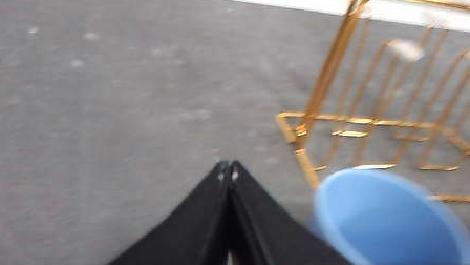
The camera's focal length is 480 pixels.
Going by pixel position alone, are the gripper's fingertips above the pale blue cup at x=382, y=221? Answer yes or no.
Yes
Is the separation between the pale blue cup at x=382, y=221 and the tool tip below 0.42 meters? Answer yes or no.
Yes
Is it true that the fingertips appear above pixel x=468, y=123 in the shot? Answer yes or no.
No
